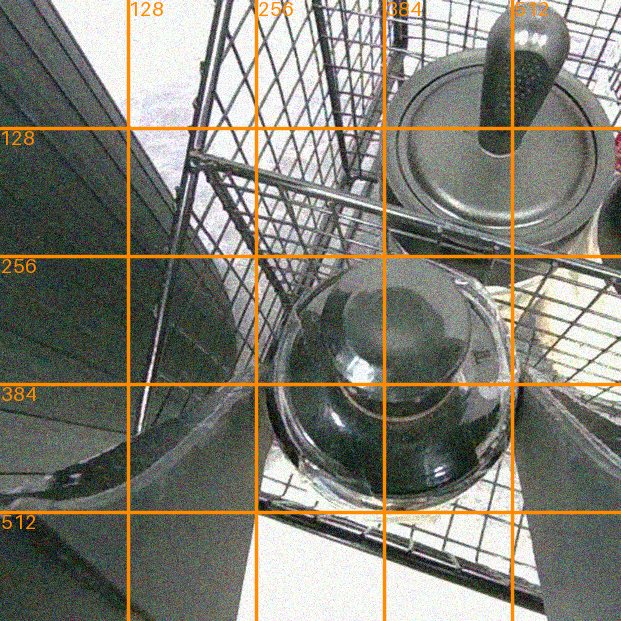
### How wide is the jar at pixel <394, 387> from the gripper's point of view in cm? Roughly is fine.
5 centimetres

